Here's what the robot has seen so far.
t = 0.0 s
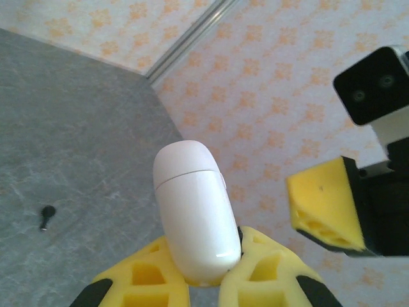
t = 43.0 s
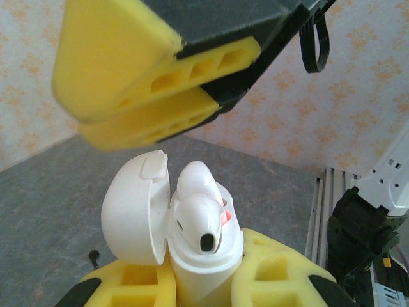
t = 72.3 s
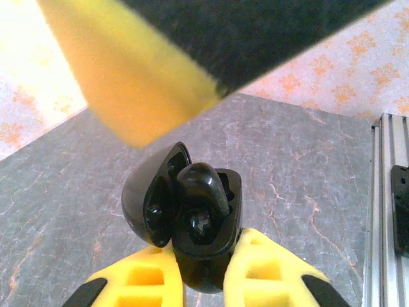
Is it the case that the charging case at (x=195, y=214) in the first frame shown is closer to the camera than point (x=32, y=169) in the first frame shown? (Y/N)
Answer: Y
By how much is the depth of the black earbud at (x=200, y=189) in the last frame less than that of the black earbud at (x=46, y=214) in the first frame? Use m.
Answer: 0.242 m
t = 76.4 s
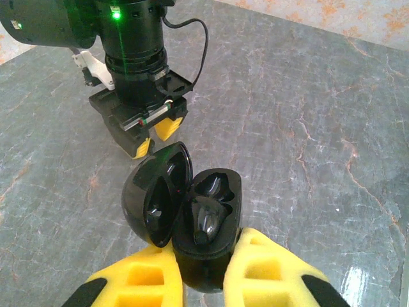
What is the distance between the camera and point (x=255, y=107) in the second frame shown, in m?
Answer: 0.736 m
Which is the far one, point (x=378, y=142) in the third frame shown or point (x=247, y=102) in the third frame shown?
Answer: Point (x=247, y=102) in the third frame shown
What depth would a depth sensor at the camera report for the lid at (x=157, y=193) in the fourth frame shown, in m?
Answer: 0.079 m
